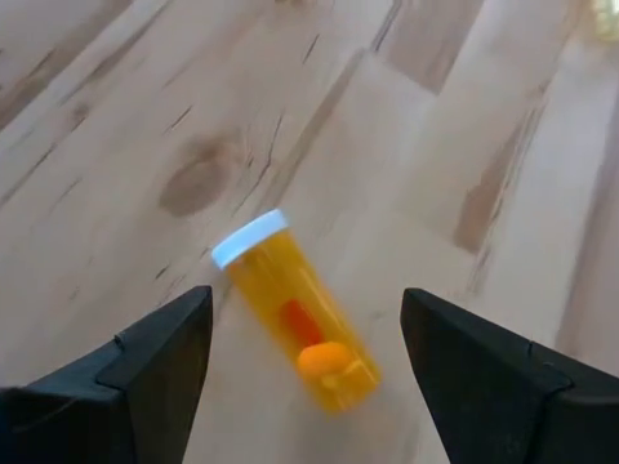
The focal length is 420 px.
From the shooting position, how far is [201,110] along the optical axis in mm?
163

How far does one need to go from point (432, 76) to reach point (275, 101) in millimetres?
82

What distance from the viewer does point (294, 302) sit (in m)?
0.14

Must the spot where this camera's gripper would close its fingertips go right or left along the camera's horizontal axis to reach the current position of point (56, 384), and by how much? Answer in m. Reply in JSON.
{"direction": "left", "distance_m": 0.037}

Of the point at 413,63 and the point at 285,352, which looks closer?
the point at 285,352

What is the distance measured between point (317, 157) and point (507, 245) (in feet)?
0.30

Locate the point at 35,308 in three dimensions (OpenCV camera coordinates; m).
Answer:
(-0.087, 0.024, 0.125)

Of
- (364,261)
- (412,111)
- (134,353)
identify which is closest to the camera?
(134,353)

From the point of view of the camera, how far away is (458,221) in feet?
0.60

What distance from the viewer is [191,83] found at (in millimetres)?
166

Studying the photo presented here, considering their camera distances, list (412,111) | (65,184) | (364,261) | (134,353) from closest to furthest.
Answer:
(134,353), (65,184), (364,261), (412,111)

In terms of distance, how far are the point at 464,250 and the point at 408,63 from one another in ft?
0.30

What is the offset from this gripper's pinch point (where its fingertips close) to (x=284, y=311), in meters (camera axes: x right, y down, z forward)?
(-0.010, 0.006, 0.028)

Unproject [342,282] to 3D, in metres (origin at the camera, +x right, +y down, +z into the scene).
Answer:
(0.012, 0.019, 0.159)

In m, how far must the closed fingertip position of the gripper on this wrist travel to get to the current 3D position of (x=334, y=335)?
0.03

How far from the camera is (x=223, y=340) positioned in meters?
0.14

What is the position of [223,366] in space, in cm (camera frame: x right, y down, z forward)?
(-2.9, 4.5, 13.7)

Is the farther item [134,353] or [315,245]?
[315,245]

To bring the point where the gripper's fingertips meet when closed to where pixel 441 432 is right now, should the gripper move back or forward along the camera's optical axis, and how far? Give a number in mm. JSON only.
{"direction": "back", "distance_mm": 21}

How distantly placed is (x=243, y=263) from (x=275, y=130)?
0.06m

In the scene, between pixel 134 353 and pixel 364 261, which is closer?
pixel 134 353

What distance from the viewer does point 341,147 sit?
177 millimetres

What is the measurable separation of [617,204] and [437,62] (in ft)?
0.37

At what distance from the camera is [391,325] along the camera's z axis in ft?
0.53

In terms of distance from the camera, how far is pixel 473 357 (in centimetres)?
7.7

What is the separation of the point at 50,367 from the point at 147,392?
82 millimetres

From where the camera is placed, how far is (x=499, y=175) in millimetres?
198
